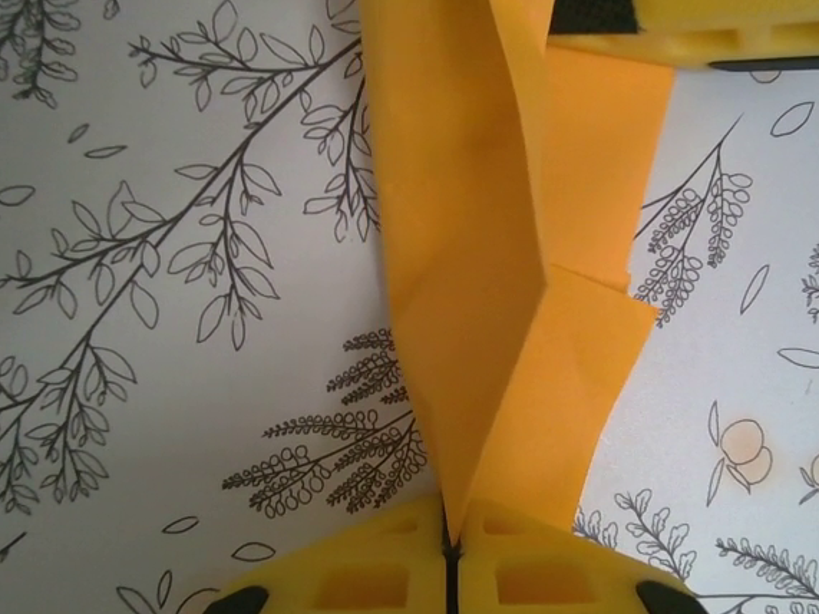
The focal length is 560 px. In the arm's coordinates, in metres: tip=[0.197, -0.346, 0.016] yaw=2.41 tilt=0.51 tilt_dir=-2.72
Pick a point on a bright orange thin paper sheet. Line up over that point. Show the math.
Bright orange thin paper sheet: at (479, 261)
Where the gripper would land: (448, 518)
Error right in the picture ~ 0.005 m
Error up in the picture ~ 0.045 m
Picture right, in the arm's axes = (cos(yaw), sin(yaw)) = (cos(2.41), sin(2.41)) = (-0.744, 0.668)
Picture up, in the arm's axes = (-sin(yaw), cos(yaw)) = (-0.668, -0.744)
Move = error right * picture right + error up * picture up = 0.005 * (-0.744, 0.668) + 0.045 * (-0.668, -0.744) = (-0.034, -0.030) m
Goal = tip + move = (0.197, -0.346) + (-0.034, -0.030) = (0.163, -0.376) m
Length of the move = sqrt((-0.034)**2 + (-0.030)**2) = 0.045 m
Lined up before moving (within 0.02 m)? 0.045 >= 0.02, so no
